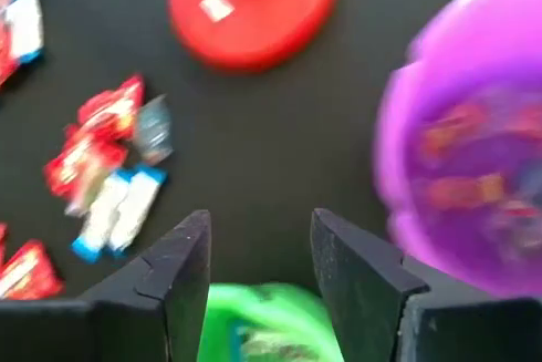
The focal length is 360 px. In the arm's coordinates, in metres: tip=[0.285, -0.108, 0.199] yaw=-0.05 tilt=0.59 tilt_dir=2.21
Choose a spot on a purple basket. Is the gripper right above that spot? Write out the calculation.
Purple basket: at (477, 142)
Where the gripper would land: (342, 205)
Offset right in the picture ≈ 0.097 m
Offset up in the picture ≈ 0.047 m
Picture right, in the arm's axes = (cos(yaw), sin(yaw)) = (cos(-0.05), sin(-0.05)) = (0.999, -0.050)
Picture up, in the arm's axes = (-sin(yaw), cos(yaw)) = (0.050, 0.999)
Move = offset right * picture right + offset up * picture up = 0.097 * (0.999, -0.050) + 0.047 * (0.050, 0.999) = (0.099, 0.042) m
New position = tip + move = (0.285, -0.108) + (0.099, 0.042) = (0.384, -0.066) m
Length of the move = sqrt(0.099^2 + 0.042^2) = 0.108 m
Lined up (within 0.02 m)? 0.108 >= 0.02, so no
